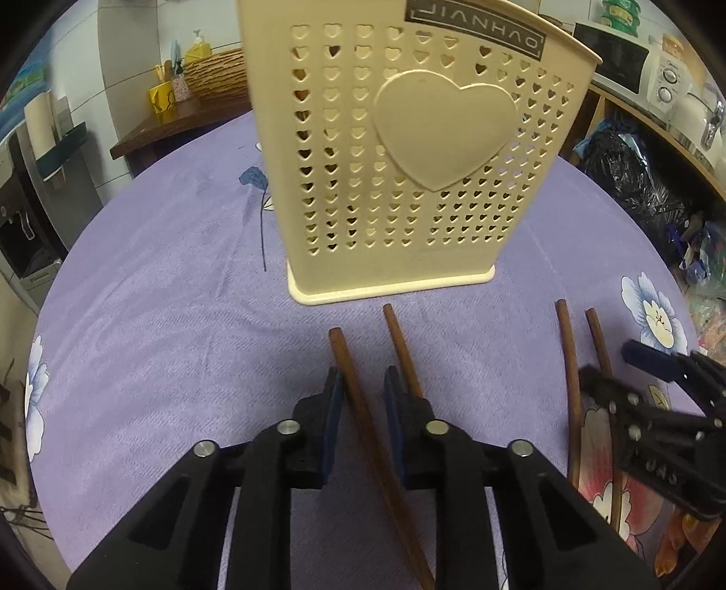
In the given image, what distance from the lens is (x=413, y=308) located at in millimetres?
156

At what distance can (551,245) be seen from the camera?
0.20m

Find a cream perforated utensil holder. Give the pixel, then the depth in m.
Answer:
(399, 167), 0.093 m

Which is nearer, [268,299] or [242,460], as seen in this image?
[242,460]

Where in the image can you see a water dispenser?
(27, 218)

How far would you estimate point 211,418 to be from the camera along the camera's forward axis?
4.38 inches

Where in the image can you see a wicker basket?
[213, 75]

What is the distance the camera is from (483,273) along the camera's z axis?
168 millimetres

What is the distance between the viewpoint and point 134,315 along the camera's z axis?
13.8cm

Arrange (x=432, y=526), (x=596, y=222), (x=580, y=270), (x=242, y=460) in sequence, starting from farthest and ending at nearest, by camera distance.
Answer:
(x=596, y=222)
(x=580, y=270)
(x=432, y=526)
(x=242, y=460)

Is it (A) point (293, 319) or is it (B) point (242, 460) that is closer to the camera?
(B) point (242, 460)

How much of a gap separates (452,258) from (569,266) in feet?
0.44

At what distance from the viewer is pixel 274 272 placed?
164 millimetres

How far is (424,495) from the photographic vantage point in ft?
0.33

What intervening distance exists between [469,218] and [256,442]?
0.425 ft

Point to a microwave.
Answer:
(622, 63)

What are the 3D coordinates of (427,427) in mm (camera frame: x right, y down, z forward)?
(20, 38, 79)

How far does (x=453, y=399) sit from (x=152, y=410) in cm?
15.7

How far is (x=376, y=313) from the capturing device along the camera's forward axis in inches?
5.98

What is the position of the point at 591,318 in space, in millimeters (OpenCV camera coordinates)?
(170, 10, 156)

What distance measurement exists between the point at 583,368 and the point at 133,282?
1.045 ft
